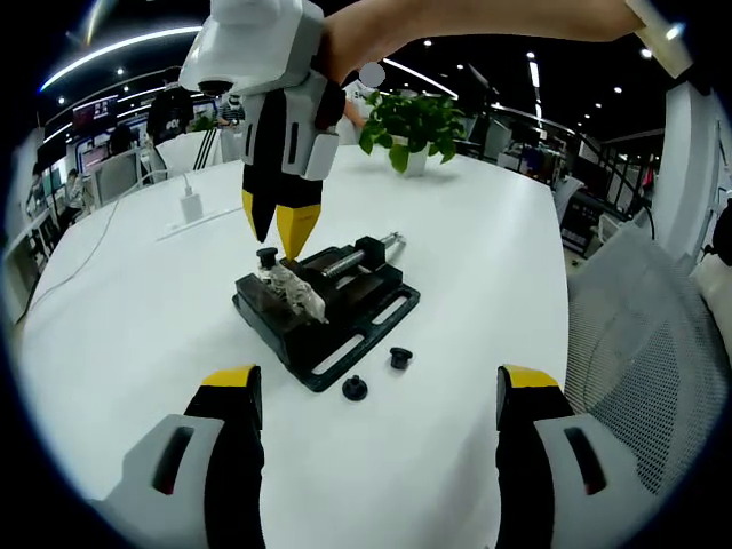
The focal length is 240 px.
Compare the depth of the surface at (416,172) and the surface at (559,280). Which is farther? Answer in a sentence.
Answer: The surface at (416,172), it's more distant.
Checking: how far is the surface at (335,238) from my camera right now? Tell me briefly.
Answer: 35.1 centimetres or so.
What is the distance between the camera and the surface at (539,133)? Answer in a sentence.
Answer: I'd say 360.3 centimetres.
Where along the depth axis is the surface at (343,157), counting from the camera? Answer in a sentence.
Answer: It's 96.6 centimetres away.
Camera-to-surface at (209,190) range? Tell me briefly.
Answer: Depth: 52.2 centimetres.
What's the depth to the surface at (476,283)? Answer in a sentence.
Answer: The camera is 29.5 centimetres from the surface at (476,283).
